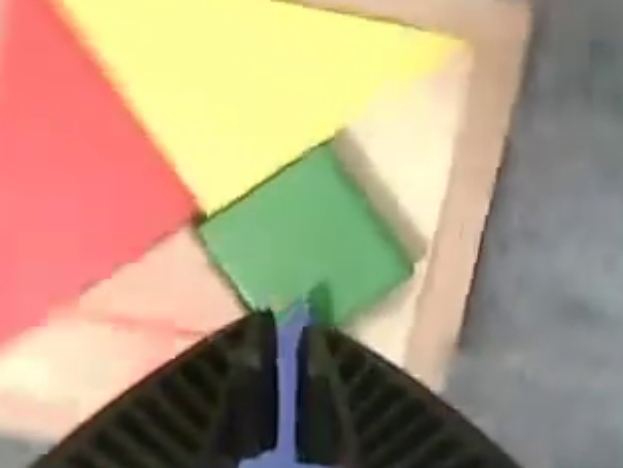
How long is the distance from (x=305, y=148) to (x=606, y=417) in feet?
0.312

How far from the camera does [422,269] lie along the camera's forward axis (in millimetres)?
205

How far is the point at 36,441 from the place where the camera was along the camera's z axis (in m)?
0.228

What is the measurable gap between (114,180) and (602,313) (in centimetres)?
11.6

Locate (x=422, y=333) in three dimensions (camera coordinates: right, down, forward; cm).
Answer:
(2.5, 2.3, 20.6)

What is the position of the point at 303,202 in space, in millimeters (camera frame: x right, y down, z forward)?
(-2, -7, 198)

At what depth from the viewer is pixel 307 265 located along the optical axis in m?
0.201

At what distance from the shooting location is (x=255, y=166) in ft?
0.665

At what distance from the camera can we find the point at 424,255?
205mm

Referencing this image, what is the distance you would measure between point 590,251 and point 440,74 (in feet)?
0.176

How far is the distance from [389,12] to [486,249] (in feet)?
0.194

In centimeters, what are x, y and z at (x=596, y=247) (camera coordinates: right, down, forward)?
(6.5, 0.3, 20.7)

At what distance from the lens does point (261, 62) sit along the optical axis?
19.8cm

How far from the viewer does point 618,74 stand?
0.198 metres

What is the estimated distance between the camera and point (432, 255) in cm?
20.4

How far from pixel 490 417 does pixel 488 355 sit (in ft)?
0.050

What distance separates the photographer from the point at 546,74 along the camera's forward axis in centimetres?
20.0

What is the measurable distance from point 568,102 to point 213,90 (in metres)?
0.079
